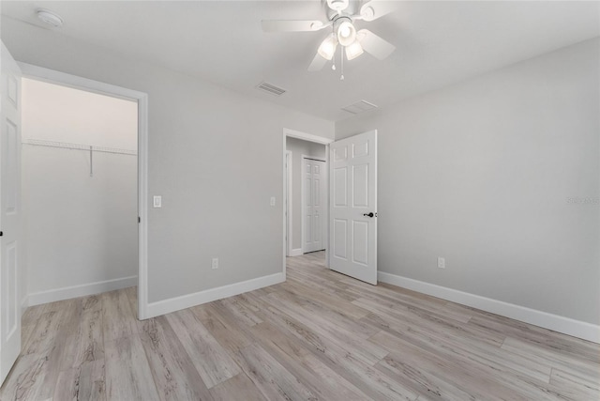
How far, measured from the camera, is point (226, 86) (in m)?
2.85

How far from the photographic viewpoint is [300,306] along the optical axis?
2.60 meters

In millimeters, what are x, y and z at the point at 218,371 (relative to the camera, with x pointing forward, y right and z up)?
(1618, -539, -1134)

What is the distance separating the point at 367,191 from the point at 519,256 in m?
1.70

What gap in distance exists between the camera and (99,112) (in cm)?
298

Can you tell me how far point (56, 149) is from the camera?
2.73 meters

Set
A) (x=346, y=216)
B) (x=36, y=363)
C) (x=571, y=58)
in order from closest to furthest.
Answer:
(x=36, y=363) → (x=571, y=58) → (x=346, y=216)

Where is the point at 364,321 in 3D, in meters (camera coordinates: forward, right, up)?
(2.28, 0.60, -1.13)

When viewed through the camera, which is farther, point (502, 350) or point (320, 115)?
point (320, 115)

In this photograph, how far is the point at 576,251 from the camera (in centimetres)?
205

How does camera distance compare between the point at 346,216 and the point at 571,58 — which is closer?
the point at 571,58

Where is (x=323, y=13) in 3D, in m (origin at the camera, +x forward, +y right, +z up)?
(1.71, 0.17, 1.31)

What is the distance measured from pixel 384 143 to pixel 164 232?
2.94m

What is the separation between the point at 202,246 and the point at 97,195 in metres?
1.51

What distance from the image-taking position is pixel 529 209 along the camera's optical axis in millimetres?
2262

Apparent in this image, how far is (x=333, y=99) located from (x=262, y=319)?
8.85ft

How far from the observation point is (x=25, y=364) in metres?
1.64

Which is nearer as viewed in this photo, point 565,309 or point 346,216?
point 565,309

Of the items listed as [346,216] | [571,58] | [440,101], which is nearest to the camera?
[571,58]

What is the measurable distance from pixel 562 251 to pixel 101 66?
170 inches

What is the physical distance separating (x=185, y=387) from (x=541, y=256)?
9.98 ft

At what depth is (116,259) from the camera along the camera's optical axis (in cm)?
308

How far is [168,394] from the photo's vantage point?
4.65ft
